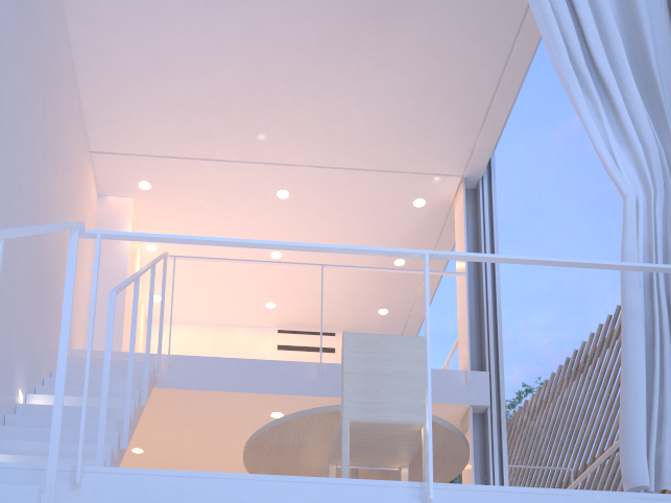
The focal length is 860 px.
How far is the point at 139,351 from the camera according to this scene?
5015 mm

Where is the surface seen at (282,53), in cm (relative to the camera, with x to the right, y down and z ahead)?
(-22, -72, 402)

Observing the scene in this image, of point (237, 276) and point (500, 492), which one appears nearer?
point (500, 492)

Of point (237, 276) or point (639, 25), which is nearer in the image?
point (639, 25)

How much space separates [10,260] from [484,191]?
96.6 inches

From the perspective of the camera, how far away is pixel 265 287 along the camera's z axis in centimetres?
524

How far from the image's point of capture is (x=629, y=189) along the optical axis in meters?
2.26

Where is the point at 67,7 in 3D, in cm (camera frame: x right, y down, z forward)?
(-103, -86, 383)

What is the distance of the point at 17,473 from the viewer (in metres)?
1.54

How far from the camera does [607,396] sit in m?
6.03

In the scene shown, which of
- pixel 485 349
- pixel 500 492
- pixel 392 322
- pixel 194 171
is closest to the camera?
pixel 500 492

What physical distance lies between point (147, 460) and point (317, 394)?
3.63 feet

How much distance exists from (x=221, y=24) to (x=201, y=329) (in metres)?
2.05

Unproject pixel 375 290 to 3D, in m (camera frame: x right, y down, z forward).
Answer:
(0.23, 0.22, 5.28)

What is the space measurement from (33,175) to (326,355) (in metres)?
2.64

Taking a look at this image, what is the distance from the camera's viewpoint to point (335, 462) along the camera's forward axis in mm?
2029

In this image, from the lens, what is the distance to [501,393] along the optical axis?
12.9 ft

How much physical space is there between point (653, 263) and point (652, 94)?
0.49 m

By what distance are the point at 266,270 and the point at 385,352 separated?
319cm

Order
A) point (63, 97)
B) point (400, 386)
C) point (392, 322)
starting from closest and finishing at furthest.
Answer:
point (400, 386) → point (63, 97) → point (392, 322)

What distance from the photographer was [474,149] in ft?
14.6

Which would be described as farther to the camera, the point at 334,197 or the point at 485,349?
the point at 334,197

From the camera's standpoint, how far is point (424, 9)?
3.89 metres
